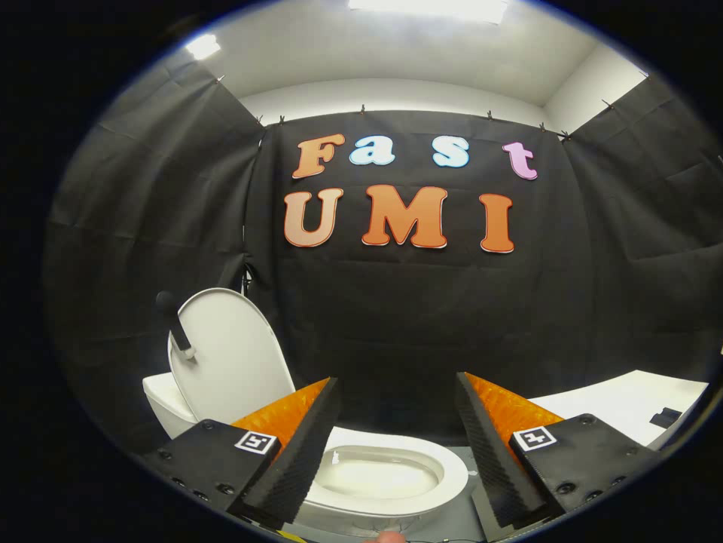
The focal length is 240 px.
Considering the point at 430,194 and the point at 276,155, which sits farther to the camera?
the point at 276,155

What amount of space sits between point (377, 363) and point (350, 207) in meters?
0.907

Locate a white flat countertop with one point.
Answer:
[626, 403]

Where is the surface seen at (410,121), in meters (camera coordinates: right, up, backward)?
(0.242, 1.007, -1.128)

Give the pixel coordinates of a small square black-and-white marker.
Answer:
[256,442]

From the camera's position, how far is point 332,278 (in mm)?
1180

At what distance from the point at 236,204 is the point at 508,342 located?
1.670 m

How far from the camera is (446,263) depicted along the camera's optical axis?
1053mm

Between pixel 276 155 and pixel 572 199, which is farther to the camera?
pixel 276 155

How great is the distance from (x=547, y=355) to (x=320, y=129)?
1991 mm

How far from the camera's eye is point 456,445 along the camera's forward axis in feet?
3.508

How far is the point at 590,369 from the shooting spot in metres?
0.810

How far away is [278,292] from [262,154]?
995mm

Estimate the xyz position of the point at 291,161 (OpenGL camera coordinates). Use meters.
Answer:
(-0.441, 0.734, -1.255)

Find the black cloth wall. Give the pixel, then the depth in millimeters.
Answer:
(400, 324), 1114 millimeters

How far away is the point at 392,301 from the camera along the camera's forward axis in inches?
43.97

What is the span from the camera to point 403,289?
1102 mm

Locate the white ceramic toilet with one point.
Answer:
[392,483]

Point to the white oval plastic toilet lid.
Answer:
[230,354]

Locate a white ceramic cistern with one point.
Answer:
[163,400]

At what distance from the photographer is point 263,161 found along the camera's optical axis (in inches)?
50.39

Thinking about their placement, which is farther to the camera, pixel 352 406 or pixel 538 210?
pixel 352 406

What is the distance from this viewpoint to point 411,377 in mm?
1119
